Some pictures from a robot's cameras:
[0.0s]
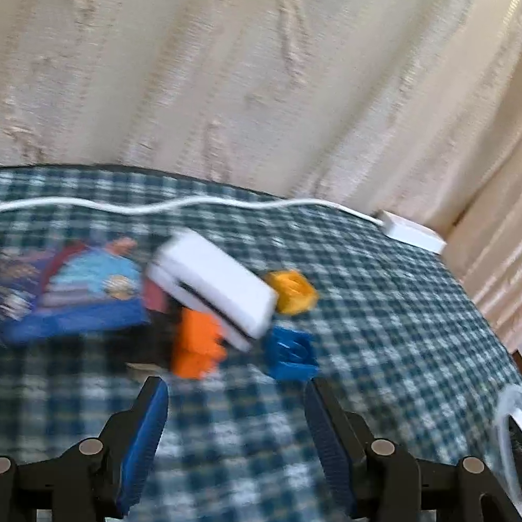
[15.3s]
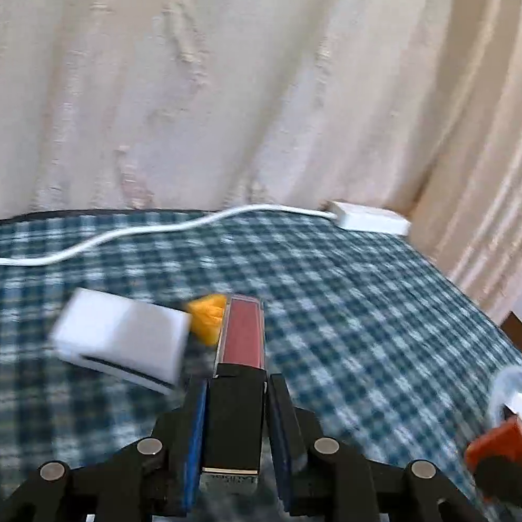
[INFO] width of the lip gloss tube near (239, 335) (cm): 2
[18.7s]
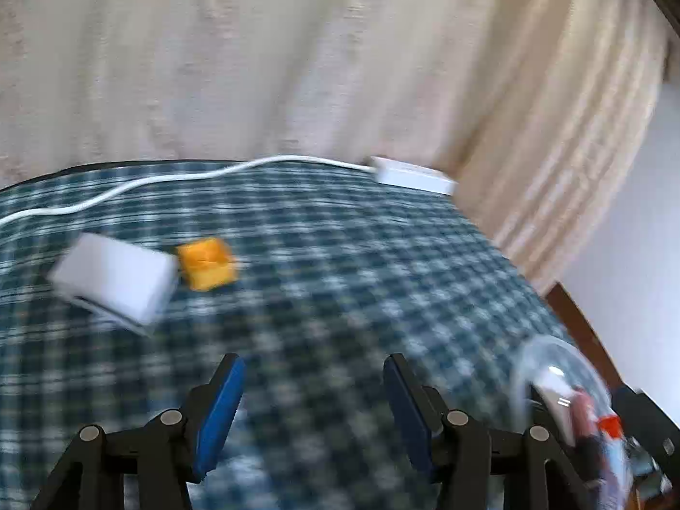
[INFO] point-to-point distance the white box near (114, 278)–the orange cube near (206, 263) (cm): 7
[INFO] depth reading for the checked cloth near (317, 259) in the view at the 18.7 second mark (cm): 27
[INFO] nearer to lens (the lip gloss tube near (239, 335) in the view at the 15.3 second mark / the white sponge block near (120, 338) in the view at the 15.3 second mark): lip gloss tube
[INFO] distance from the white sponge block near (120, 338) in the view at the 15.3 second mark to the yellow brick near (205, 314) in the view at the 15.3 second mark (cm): 7
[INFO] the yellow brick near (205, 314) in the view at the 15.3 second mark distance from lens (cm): 24
